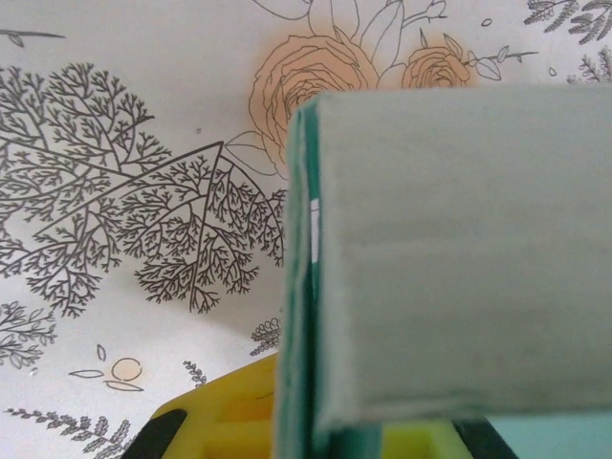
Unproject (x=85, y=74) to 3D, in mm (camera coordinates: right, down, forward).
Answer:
(-51, -36, 84)

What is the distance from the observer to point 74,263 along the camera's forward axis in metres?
0.09

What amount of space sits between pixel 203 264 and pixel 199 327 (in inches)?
0.76

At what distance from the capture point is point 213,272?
106mm

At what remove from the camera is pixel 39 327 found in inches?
3.64

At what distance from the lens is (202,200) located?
0.10 meters

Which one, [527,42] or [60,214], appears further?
[527,42]

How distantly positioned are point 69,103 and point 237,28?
0.04 metres

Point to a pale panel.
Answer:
[459, 258]

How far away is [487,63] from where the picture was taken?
12.4 cm

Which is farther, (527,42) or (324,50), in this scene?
(527,42)

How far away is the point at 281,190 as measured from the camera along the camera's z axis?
108 millimetres

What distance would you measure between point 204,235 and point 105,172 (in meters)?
0.03

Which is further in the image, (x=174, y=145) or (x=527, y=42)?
(x=527, y=42)

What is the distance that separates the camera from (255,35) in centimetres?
9.6

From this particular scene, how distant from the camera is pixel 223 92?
0.315 ft

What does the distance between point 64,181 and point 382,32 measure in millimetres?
94

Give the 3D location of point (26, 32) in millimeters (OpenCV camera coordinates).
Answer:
(-61, -42, 79)
